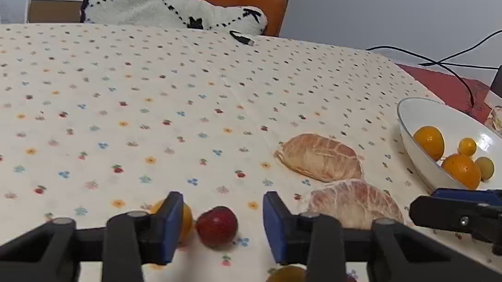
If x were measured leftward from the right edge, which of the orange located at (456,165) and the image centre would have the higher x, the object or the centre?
the centre
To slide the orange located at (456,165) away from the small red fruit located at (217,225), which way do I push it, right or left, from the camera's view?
right
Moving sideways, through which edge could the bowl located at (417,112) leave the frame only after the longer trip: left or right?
left
